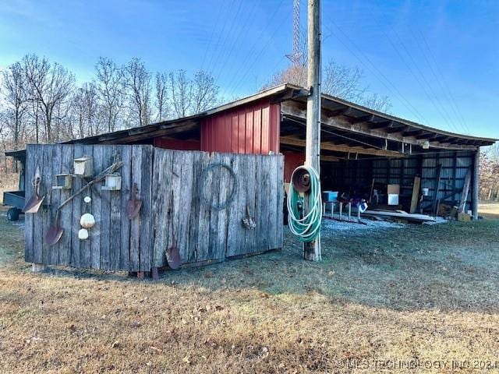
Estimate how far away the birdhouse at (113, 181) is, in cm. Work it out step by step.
Edges: (101, 186), (121, 186)
Actual size ~ 20.9 cm
Size in the image = 121 - 101 = 20 px
Focal length ~ 310 px
Distance = focal length * actual size / size in the image = 310 * 20.9 / 20 = 323.9 cm
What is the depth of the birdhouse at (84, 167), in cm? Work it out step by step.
Edges: (82, 156), (82, 177)
Actual size ~ 21.9 cm
Size in the image = 177 - 156 = 21 px
Distance = focal length * actual size / size in the image = 310 * 21.9 / 21 = 323.3 cm
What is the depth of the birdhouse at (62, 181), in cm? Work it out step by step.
Edges: (52, 181), (72, 181)
Actual size ~ 21.5 cm
Size in the image = 72 - 52 = 20 px
Distance = focal length * actual size / size in the image = 310 * 21.5 / 20 = 333.2 cm
